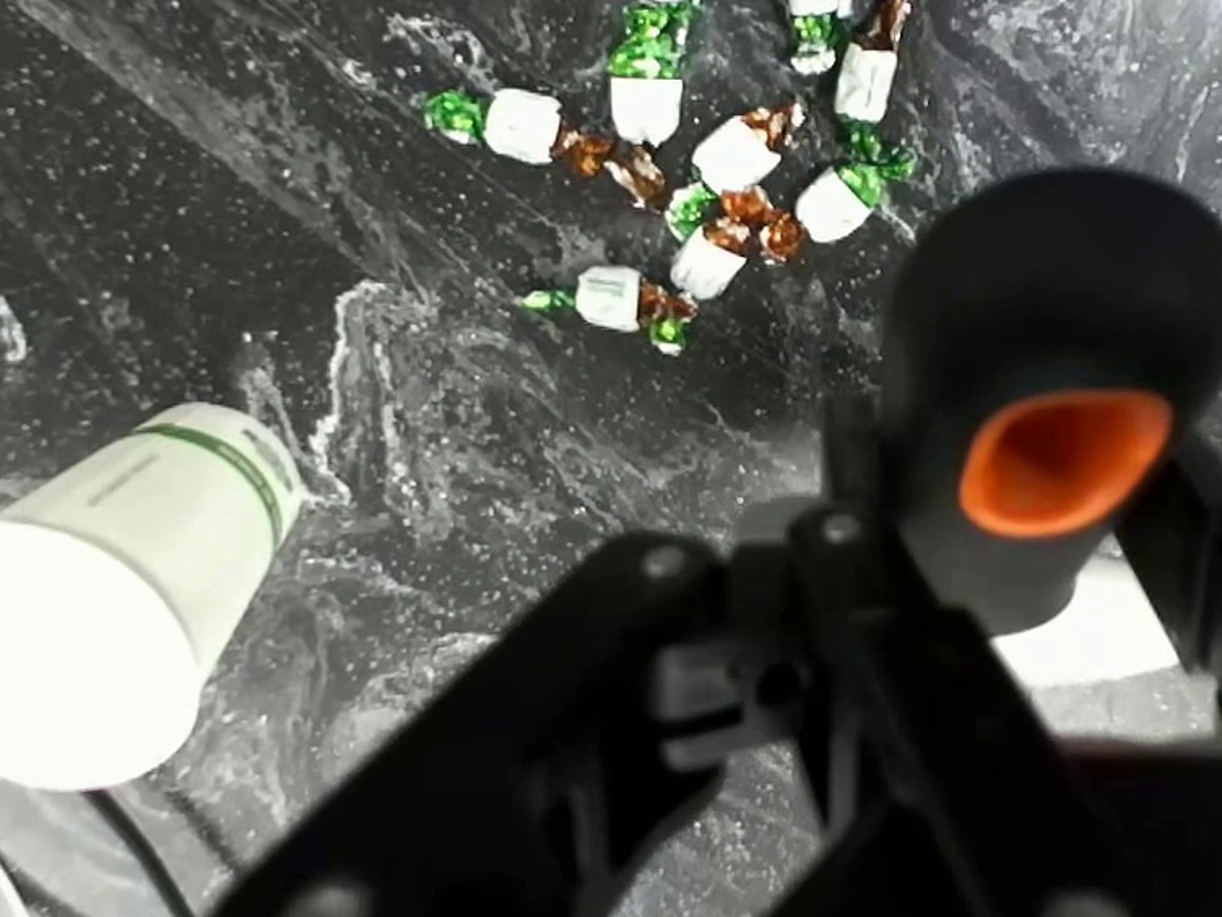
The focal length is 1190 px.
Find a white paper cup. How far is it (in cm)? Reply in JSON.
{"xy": [65, 610], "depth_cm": 33.0}
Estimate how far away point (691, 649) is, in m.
0.12
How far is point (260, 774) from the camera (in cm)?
48.4
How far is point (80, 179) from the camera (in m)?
0.39
